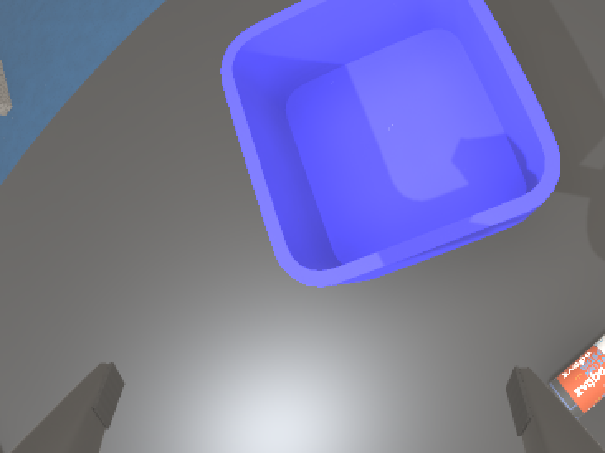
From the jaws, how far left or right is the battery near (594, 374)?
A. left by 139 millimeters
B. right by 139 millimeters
B

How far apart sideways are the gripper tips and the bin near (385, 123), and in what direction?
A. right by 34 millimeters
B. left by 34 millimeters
A

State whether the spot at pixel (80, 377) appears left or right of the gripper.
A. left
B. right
A

